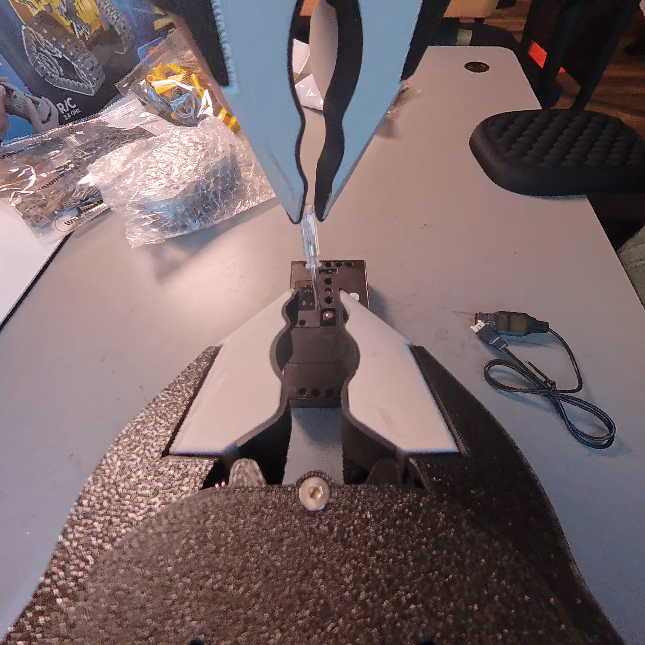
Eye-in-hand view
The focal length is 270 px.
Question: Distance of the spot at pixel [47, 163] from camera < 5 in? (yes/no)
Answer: no

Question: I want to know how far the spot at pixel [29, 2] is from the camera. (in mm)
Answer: 283 mm

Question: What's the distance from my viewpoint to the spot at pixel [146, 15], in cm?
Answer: 37.7 cm

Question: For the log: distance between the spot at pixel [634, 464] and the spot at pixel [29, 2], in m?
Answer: 0.654 m

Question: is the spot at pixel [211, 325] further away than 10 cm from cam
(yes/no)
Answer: yes

